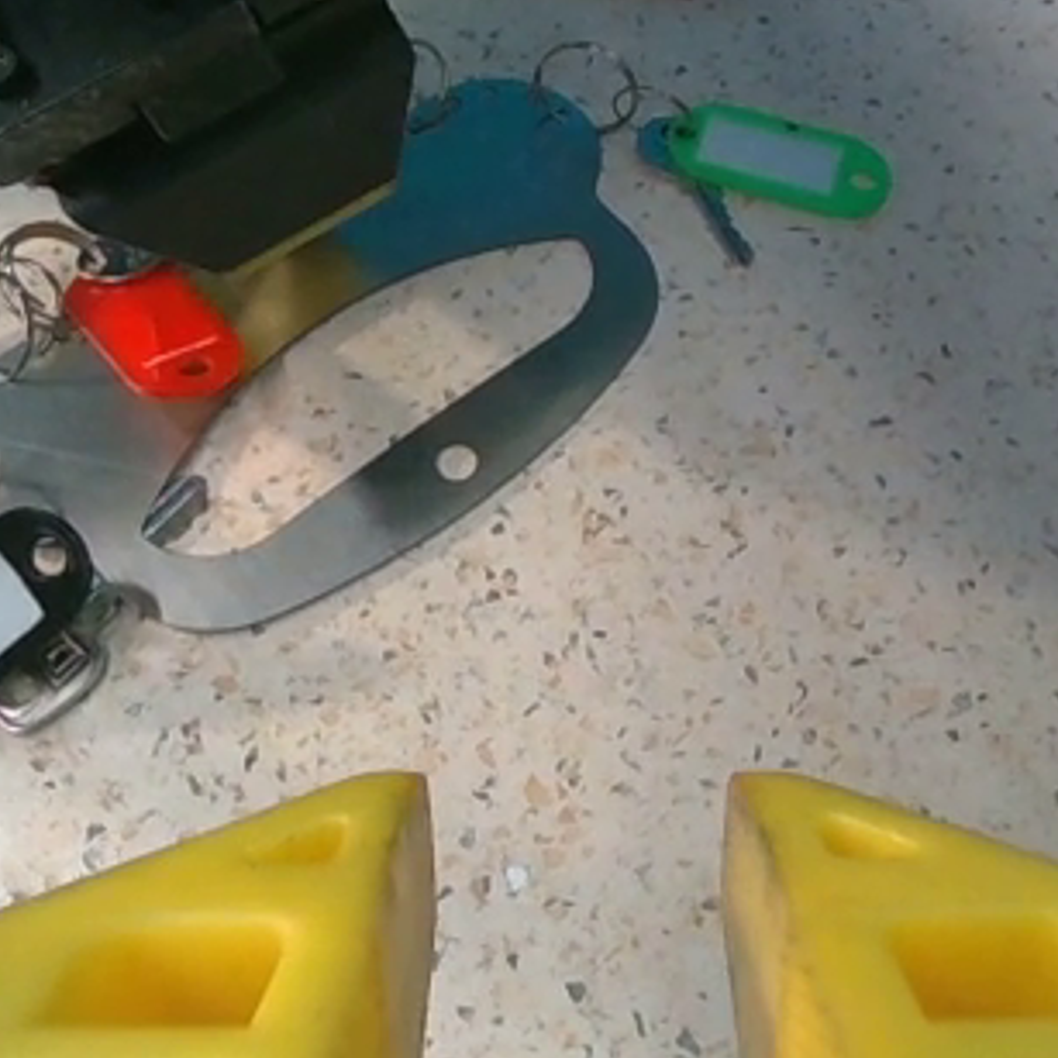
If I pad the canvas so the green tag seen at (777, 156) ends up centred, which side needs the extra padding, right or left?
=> Right.
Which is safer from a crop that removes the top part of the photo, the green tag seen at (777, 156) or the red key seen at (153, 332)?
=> The red key.
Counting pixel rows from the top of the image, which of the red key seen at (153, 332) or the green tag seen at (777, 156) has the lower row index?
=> The green tag.
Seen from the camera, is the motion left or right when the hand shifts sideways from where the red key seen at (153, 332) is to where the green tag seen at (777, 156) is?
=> Right.
